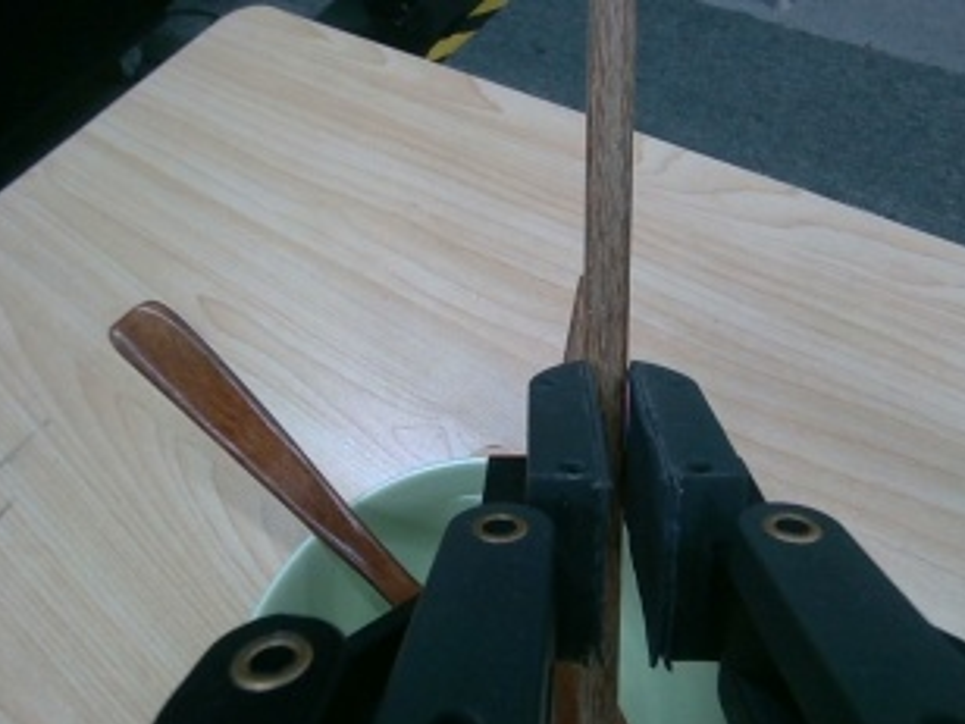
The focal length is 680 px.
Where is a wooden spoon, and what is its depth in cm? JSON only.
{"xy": [151, 336], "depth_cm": 16.5}
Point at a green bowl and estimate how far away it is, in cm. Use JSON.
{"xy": [318, 587], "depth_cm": 18.2}
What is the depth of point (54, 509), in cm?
26.8
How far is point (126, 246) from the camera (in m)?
0.335
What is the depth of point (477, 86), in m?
0.364
